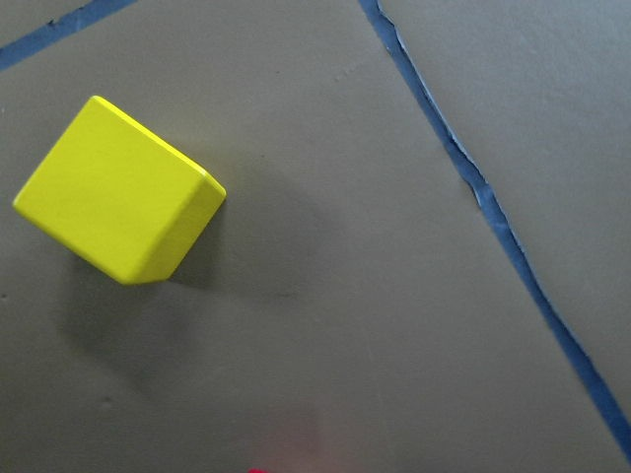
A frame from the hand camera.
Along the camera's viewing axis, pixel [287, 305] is 208 millimetres out.
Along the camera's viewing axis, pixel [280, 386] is 206 millimetres out.
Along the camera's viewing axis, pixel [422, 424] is 208 millimetres out.
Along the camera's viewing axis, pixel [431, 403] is 208 millimetres out.
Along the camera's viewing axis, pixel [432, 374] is 209 millimetres out.
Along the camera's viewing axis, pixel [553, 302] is 214 millimetres out.
